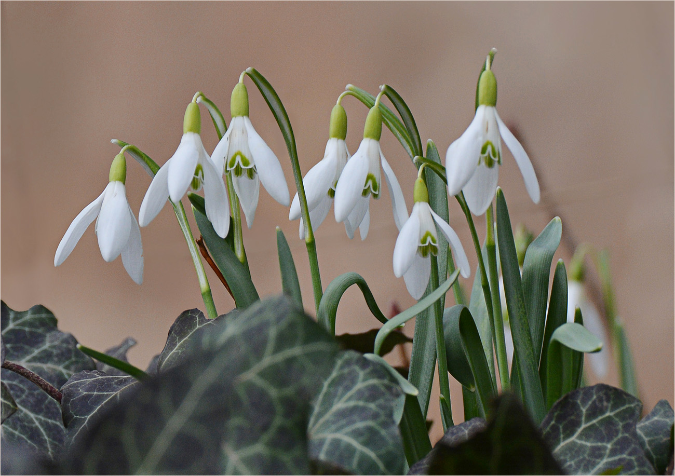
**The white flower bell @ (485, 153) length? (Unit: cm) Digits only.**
4.0

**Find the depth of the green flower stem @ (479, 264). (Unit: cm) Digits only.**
18.7

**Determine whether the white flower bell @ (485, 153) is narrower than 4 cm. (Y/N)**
Y

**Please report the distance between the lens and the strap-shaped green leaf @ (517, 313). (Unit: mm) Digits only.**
183

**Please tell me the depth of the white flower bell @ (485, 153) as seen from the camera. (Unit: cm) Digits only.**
16.8

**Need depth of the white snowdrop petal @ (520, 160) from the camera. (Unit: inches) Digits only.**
6.6

